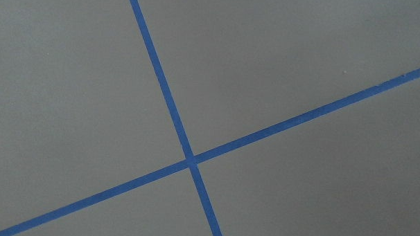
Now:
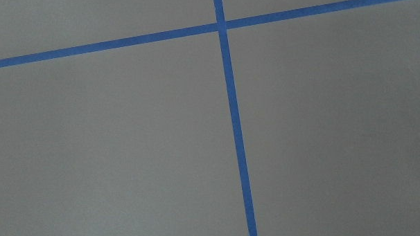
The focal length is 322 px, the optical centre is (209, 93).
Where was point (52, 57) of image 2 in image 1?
[26, 228]
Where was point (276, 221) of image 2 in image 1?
out of view
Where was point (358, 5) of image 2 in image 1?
[318, 114]
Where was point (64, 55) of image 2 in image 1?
[38, 224]
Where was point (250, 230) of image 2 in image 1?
out of view
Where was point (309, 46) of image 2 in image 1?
[281, 164]
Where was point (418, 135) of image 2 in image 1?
[419, 235]
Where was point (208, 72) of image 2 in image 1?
[188, 212]
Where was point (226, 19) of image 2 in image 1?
[194, 154]
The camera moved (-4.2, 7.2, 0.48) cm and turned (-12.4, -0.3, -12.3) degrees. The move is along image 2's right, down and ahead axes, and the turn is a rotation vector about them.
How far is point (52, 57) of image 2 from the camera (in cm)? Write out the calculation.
Match in image 1: (26, 228)
Lens distortion: small
Without the rotation = (26, 228) rotated by (12.4, 0.3, 12.3) degrees = (21, 113)
Shift in y = 113 - 57 = 56 px
Pixels from centre = 113 - 93 = 20 px
Depth = (focal length * move down - pixels from centre * move ahead) / shift = (322 * 7.2 - 20 * 0.48) / 56 = (2318.4 - 9.6) / 56 = 2308.8 / 56 = 41.2 cm
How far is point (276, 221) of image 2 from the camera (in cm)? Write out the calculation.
Match in image 1: out of view, so can't triangulate
Depth by eye: about 38.5 cm
